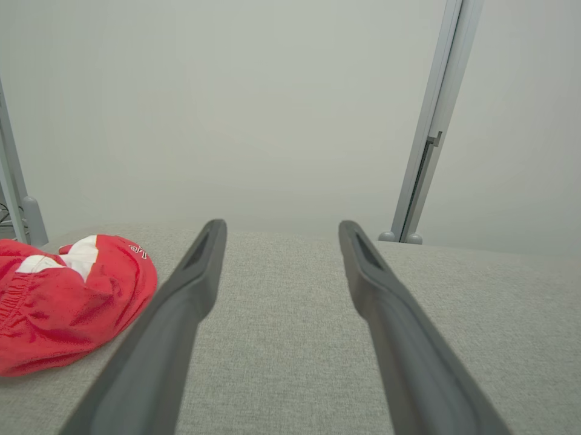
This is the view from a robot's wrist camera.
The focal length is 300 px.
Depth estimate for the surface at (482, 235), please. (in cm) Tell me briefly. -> Roughly 76.1 cm.
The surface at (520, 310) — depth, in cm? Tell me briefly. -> Around 32.4 cm.
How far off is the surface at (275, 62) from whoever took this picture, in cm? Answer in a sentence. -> That's 61.8 cm.
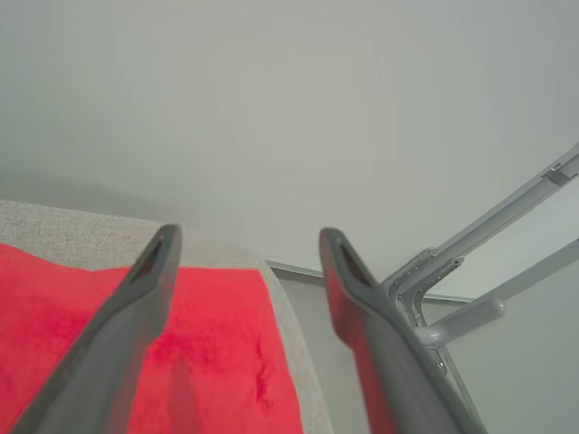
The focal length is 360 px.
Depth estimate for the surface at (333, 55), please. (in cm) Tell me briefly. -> Roughly 45.0 cm.
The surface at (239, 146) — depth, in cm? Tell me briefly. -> Around 52.1 cm.
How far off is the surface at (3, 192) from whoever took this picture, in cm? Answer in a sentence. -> That's 48.0 cm.
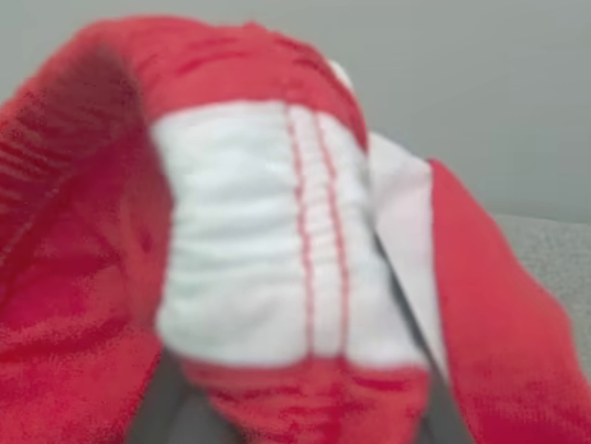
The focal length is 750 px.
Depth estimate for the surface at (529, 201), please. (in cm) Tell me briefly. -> Roughly 64.9 cm.
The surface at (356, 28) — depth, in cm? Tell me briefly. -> Around 58.9 cm.
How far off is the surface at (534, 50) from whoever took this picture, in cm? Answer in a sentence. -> That's 55.9 cm.
